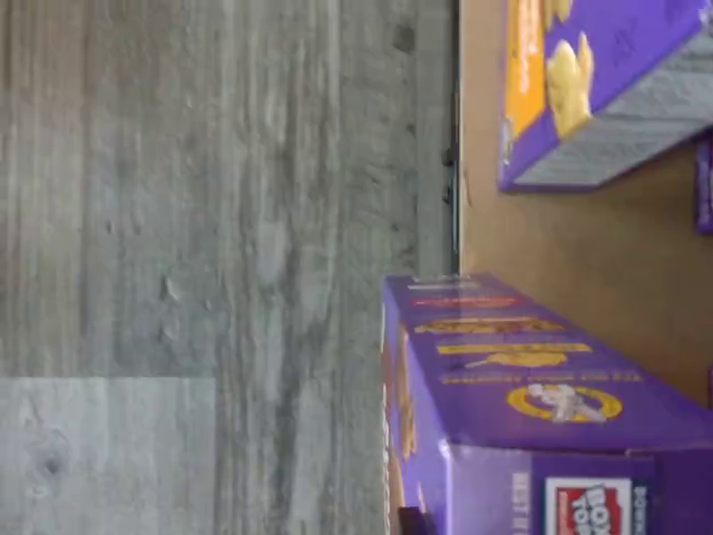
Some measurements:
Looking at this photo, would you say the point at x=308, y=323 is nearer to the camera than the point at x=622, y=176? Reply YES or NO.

NO

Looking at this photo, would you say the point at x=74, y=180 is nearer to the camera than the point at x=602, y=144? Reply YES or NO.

NO

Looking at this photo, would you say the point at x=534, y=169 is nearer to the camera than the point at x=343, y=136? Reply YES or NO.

YES

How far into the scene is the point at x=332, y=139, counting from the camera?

16.5 inches

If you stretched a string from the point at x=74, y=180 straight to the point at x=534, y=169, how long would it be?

10.9 inches

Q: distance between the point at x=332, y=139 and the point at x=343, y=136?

0.3 inches

